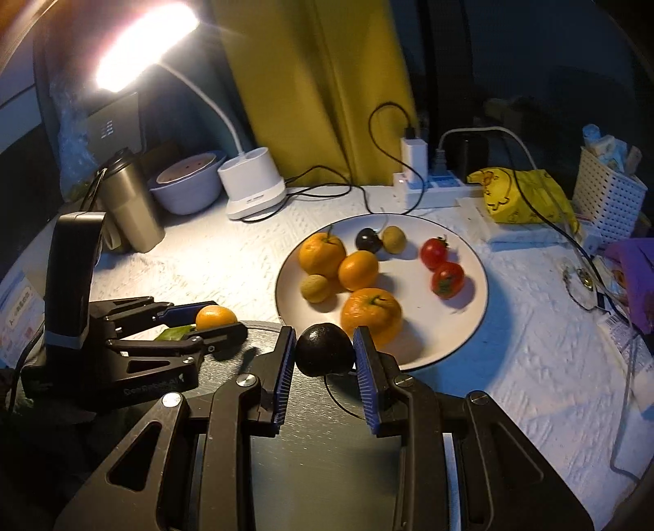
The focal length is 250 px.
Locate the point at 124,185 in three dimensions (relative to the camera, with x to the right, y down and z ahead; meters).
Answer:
(-0.291, -0.120, 0.268)

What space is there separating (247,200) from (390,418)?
14.70 inches

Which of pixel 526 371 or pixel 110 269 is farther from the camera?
pixel 110 269

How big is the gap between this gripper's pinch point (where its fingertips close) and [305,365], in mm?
24

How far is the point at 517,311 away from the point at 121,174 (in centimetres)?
50.1

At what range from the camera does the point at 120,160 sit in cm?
25.2

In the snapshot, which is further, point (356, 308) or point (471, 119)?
point (471, 119)

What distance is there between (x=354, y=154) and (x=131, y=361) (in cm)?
37.3

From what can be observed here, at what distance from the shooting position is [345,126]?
1.085ft

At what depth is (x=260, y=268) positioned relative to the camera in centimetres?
27.5

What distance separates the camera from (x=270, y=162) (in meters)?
0.375

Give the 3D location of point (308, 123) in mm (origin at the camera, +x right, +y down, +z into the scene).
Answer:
(-22, -211, 328)

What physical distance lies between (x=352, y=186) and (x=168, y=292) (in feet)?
1.029

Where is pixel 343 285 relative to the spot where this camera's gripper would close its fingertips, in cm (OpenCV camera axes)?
(1.6, -2.1, 8.5)

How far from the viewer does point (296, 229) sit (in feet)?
1.057

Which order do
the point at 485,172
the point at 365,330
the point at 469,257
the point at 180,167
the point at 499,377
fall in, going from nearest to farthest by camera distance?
the point at 365,330 → the point at 499,377 → the point at 469,257 → the point at 485,172 → the point at 180,167

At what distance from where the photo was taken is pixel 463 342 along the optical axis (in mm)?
139

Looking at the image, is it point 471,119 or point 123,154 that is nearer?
point 123,154

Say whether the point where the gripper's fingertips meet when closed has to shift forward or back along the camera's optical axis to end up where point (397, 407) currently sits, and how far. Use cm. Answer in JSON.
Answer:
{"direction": "back", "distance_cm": 6.0}

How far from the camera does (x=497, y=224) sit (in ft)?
0.761

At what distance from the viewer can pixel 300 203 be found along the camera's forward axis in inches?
14.73

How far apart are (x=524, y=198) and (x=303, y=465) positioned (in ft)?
0.985

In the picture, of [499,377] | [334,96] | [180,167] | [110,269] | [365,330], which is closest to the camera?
[365,330]

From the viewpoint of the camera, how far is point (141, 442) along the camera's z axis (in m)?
0.043

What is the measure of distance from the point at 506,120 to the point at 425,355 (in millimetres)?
464

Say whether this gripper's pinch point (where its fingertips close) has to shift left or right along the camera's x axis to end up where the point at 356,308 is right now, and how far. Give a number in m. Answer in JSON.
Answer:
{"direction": "right", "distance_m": 0.021}

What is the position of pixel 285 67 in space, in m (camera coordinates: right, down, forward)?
(-0.051, -0.268, 0.256)
